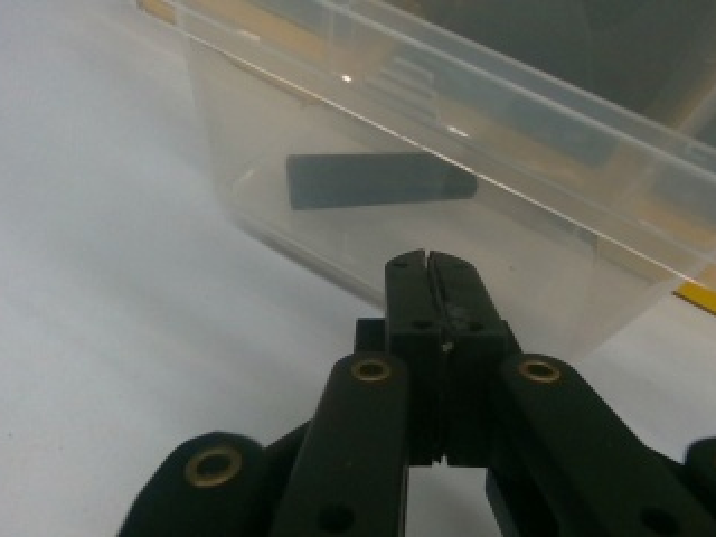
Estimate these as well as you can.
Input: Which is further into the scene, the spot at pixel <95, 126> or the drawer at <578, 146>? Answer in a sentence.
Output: Of the spot at pixel <95, 126> and the drawer at <578, 146>, the one farther from the camera is the spot at pixel <95, 126>.
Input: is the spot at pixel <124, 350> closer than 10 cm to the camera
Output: no
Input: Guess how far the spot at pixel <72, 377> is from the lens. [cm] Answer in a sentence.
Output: Along the camera's viewing axis, the spot at pixel <72, 377> is 14 cm out.
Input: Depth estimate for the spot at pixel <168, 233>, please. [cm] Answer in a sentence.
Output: The spot at pixel <168, 233> appears at a camera distance of 17 cm.
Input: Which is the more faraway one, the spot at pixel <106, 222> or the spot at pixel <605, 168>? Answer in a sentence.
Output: Of the spot at pixel <106, 222> and the spot at pixel <605, 168>, the one with the larger depth is the spot at pixel <106, 222>.
